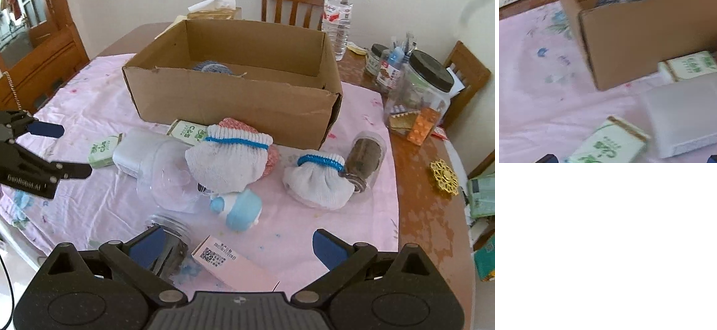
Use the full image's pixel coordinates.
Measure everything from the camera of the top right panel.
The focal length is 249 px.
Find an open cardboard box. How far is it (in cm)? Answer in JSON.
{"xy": [678, 31], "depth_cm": 25.0}
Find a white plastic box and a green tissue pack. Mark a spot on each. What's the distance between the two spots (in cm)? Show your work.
White plastic box: at (686, 120), depth: about 20.6 cm
Green tissue pack: at (609, 153), depth: about 21.2 cm
Gap across the image: about 7.2 cm
Depth gap = 21.2 - 20.6 = 0.6 cm
Straight-line distance = sqrt(gap across the image^2 + depth gap^2) = sqrt(7.2^2 + 0.6^2) = 7.2 cm
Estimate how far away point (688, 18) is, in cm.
24.0
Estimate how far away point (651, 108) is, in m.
0.21
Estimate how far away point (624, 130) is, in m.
0.23
